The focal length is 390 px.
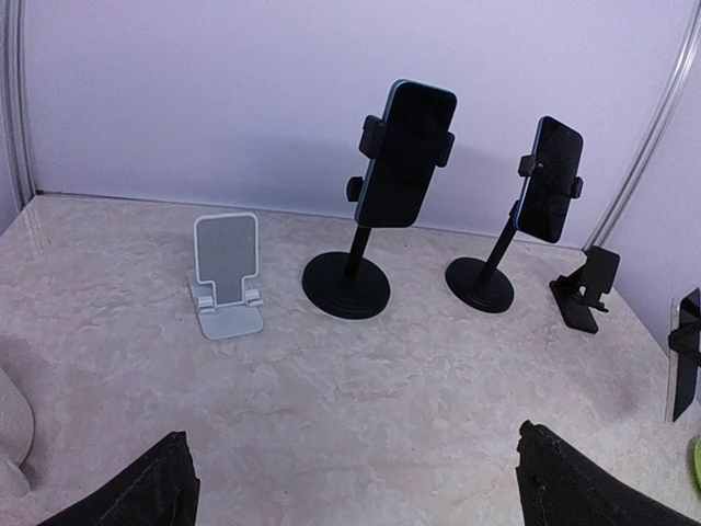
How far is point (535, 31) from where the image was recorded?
1.631 feet

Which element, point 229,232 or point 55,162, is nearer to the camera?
point 229,232

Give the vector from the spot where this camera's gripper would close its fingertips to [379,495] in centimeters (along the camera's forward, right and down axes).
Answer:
(19.2, 2.2, 14.5)

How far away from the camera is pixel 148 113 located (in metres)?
0.481

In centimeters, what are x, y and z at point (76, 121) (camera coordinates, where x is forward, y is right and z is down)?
(45.6, -41.8, -21.6)

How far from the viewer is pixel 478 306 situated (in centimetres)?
52.3

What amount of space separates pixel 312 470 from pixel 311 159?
1.461ft

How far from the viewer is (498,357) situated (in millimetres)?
455

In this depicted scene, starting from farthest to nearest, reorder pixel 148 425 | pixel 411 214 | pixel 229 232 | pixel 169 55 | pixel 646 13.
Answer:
1. pixel 646 13
2. pixel 169 55
3. pixel 411 214
4. pixel 229 232
5. pixel 148 425

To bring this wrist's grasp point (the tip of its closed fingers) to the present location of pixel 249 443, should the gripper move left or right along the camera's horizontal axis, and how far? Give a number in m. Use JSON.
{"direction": "left", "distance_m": 0.089}

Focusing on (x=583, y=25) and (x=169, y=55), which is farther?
(x=583, y=25)

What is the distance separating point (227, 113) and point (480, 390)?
1.627 ft

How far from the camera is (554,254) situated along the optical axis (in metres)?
0.730

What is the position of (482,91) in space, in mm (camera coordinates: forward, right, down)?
(556, 210, -276)

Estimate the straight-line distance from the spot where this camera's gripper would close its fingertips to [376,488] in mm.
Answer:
243

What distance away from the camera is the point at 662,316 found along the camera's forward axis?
63.3cm

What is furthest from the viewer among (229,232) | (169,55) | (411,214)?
(169,55)

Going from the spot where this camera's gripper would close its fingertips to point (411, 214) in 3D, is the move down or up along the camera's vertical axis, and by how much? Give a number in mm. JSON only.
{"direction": "up", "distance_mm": 101}

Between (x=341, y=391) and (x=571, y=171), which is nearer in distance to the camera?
(x=341, y=391)

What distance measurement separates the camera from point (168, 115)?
49.1 cm

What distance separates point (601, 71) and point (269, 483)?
80.3cm

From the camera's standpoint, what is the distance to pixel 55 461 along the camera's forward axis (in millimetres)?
221

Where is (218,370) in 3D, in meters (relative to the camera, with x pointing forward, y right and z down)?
(0.348, -0.128, 0.103)

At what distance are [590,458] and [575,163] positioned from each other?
1.162 feet

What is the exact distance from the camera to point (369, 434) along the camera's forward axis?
1.098ft

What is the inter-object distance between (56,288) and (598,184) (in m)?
0.981

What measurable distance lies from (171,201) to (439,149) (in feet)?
1.450
